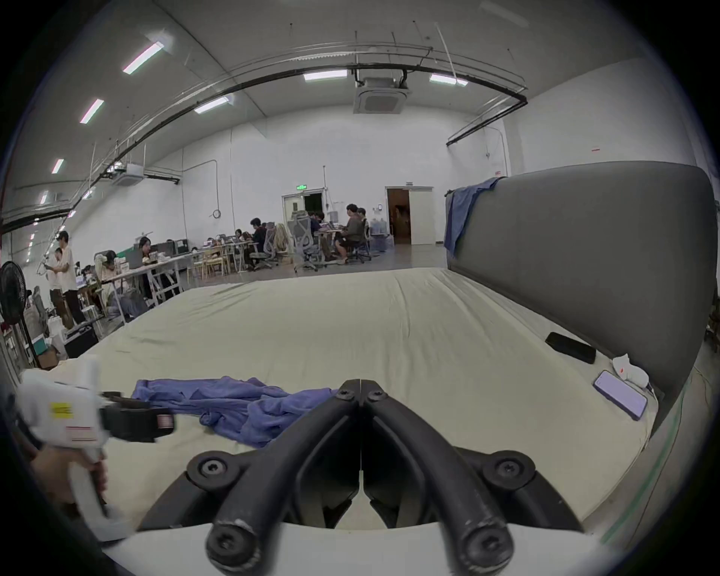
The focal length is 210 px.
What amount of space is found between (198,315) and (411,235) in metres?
7.066

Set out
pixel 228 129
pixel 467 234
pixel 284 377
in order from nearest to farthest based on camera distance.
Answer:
pixel 284 377, pixel 467 234, pixel 228 129

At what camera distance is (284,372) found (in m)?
0.456

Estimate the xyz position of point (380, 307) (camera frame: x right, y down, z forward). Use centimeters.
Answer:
(7.8, 7.2, 80.2)

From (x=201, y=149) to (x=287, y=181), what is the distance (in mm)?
4196

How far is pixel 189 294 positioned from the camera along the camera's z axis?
118.5 cm

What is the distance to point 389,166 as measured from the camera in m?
6.355

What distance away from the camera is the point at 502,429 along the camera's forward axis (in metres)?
0.244

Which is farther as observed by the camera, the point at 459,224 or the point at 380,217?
the point at 380,217

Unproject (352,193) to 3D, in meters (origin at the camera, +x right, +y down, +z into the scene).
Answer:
(-0.239, -3.118, 6.598)

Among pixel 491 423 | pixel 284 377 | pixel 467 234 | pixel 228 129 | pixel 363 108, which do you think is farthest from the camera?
pixel 228 129

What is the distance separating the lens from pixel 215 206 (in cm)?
633.5

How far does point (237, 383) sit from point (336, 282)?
34.23 inches

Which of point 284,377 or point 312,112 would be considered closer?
point 284,377

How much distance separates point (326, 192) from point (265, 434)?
7.199 metres

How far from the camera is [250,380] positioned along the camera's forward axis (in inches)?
16.07

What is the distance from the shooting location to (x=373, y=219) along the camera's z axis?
22.244ft

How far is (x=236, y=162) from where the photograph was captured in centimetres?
594.2

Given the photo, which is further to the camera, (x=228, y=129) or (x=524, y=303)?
(x=228, y=129)

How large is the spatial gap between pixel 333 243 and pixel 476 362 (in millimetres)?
4344

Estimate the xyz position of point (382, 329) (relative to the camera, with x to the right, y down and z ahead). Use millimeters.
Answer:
(68, 124, 638)

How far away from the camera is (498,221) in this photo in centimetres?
75.3

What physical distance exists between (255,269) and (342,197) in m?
3.724
